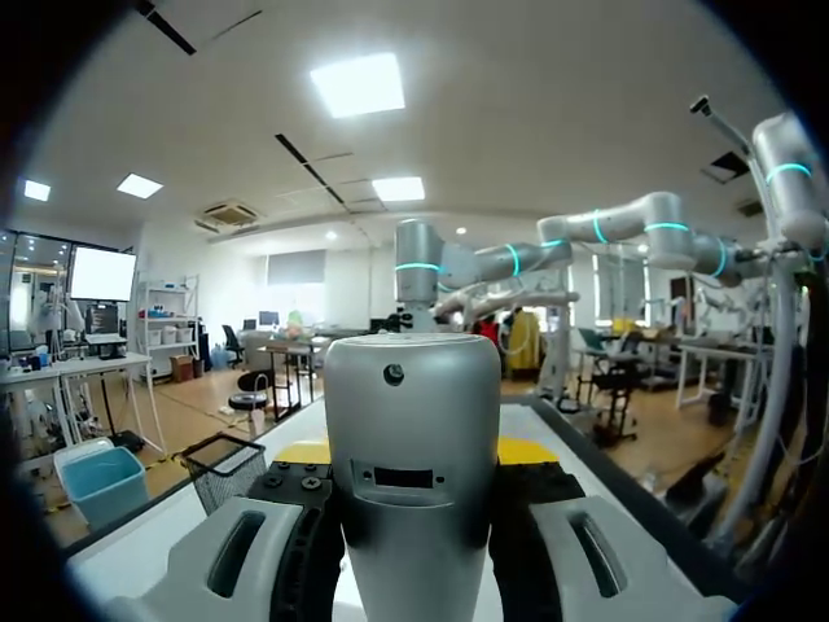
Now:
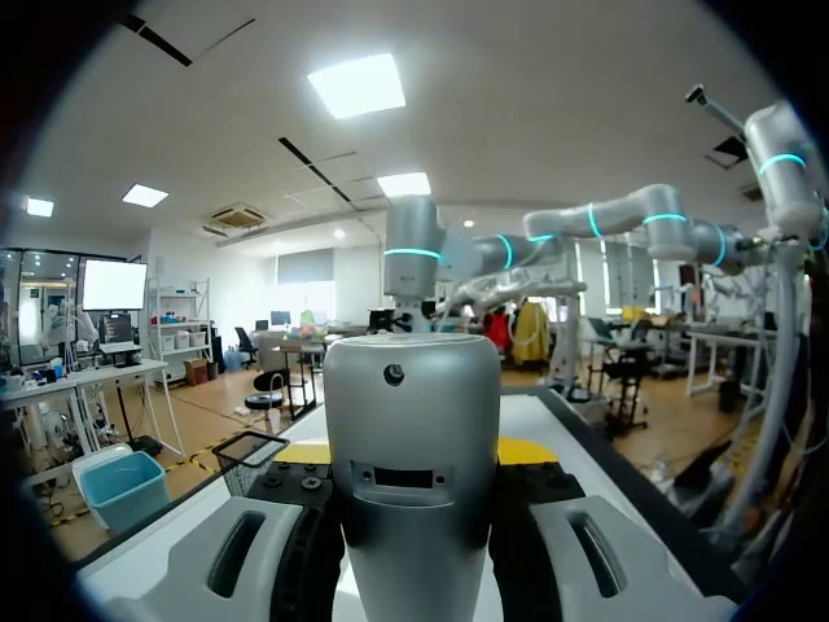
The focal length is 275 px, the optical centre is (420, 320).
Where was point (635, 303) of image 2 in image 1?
[625, 316]
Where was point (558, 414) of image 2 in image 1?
[551, 422]
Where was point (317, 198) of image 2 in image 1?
[311, 198]
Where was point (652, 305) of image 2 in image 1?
[642, 318]
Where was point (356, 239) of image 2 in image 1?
[348, 241]
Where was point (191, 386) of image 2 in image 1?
[176, 383]
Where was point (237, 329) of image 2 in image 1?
[225, 327]
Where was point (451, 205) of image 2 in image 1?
[445, 211]
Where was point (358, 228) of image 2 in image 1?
[350, 231]
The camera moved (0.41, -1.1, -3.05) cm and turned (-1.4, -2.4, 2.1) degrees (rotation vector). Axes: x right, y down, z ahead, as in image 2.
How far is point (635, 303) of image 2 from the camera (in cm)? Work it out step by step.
Match in image 1: (625, 316)
Lens distortion: too large to triangulate
Depth: about 365.6 cm
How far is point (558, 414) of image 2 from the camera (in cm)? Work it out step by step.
Match in image 1: (551, 422)
Lens distortion: too large to triangulate
Depth: about 57.1 cm
